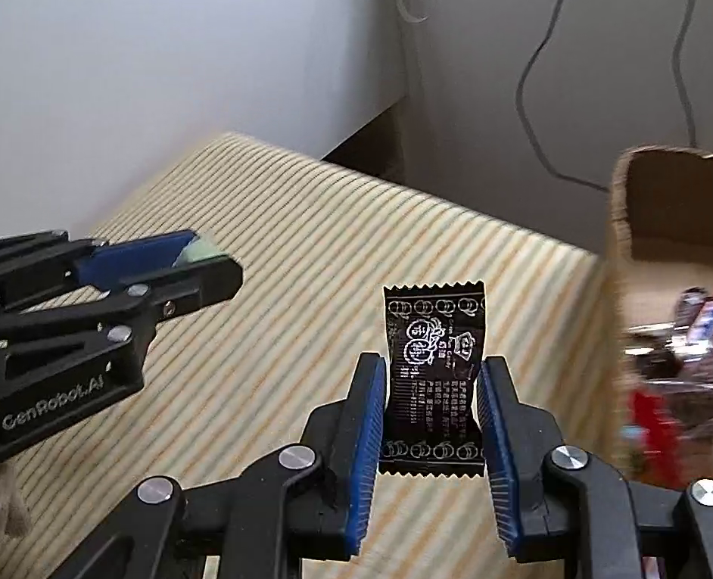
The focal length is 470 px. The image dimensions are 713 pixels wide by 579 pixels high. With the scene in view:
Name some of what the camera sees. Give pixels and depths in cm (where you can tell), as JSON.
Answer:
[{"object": "pale green candy", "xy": [202, 251]}, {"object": "striped cloth", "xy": [286, 241], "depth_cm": 30.1}, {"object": "black snack packet", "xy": [434, 379], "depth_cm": 11.4}]

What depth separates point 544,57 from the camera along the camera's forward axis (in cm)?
45.5

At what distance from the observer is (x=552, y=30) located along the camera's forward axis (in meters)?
0.427

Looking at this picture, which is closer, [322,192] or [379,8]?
[322,192]

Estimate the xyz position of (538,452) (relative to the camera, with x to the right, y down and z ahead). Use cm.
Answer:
(3.3, 3.1, 7.9)

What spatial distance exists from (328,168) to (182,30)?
20.5cm

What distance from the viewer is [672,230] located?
0.762ft

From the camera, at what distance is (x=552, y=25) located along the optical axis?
16.58 inches

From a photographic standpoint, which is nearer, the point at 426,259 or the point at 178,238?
the point at 178,238

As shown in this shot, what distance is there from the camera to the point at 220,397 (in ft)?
0.776

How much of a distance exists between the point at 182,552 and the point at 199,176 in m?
0.351

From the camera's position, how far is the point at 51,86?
0.964 feet

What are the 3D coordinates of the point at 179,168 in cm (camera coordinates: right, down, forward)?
(-16.0, -10.3, 38.5)

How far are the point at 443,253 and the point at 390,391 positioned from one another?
0.165 m

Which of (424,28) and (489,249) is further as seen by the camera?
(424,28)

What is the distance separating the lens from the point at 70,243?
0.174 meters

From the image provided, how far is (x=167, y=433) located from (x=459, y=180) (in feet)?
1.895

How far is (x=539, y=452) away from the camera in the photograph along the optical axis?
3.12 inches
